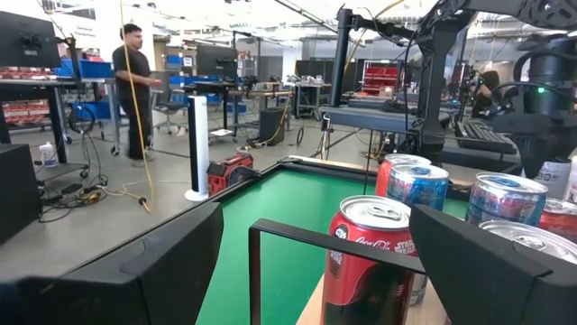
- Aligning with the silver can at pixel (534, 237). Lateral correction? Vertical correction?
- 14.2cm to the right / 4.9cm down
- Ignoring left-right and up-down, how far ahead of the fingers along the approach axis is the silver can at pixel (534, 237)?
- 5.8cm
